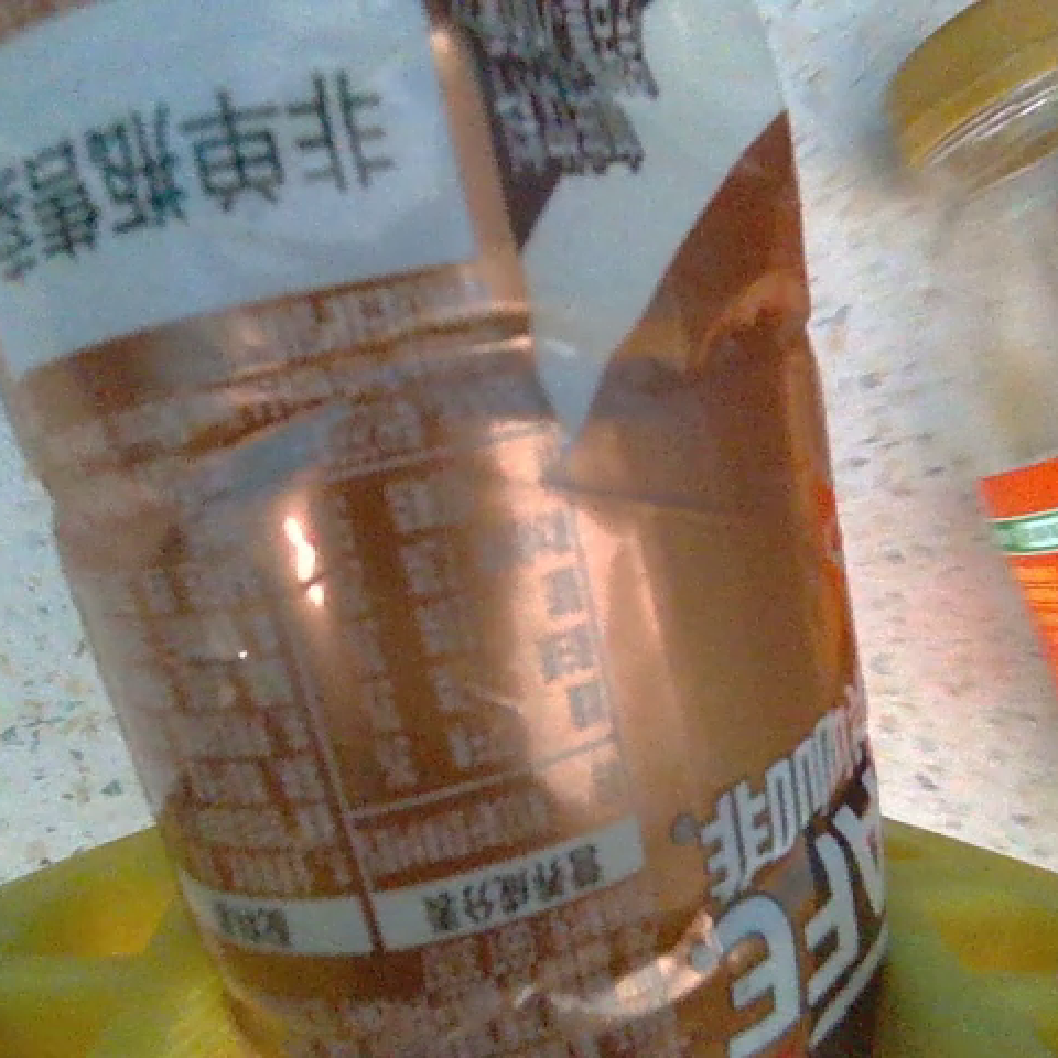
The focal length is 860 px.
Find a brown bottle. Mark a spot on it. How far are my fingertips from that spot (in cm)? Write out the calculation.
Where the fingertips would meet: at (564, 843), depth: about 9.3 cm
Brown bottle: at (389, 314), depth: about 4.9 cm
Ahead = object depth - fingertip depth = 4.9 - 9.3 = -4.4 cm
Right of the fingertips: about -1.1 cm
Down from the fingertips: about -4.6 cm
Distance = sqrt(ahead^2 + right^2 + down^2) = sqrt((-4.4)^2 + (-1.1)^2 + (-4.6)^2) = 6.5 cm
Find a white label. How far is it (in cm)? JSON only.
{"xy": [153, 164], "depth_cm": 4.8}
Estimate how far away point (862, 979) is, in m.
0.06
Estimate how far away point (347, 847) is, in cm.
5.0
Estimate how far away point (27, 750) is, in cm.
12.7
